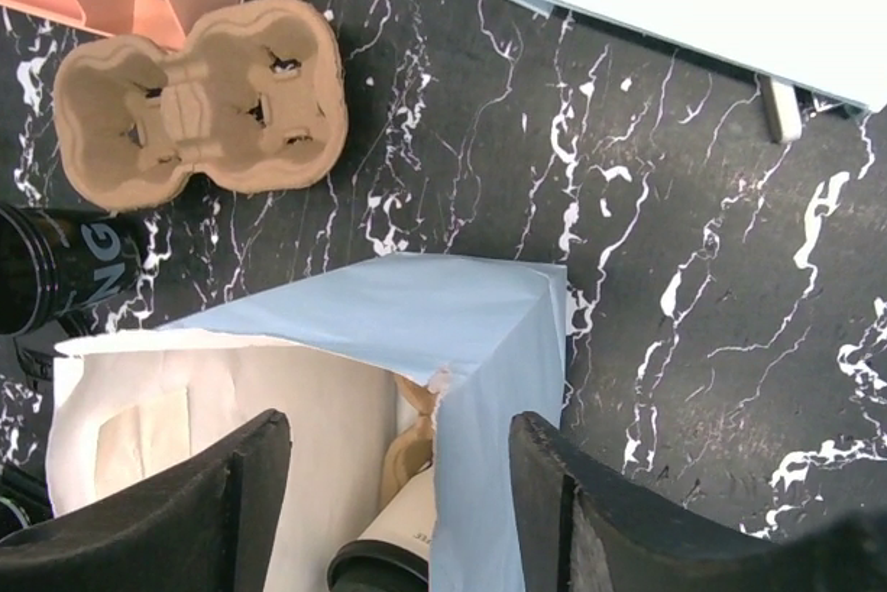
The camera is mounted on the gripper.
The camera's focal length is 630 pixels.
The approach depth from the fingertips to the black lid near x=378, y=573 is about 3 centimetres.
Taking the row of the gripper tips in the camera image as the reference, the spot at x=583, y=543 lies below it.
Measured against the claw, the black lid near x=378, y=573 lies left.
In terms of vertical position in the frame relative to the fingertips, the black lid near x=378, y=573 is further down.
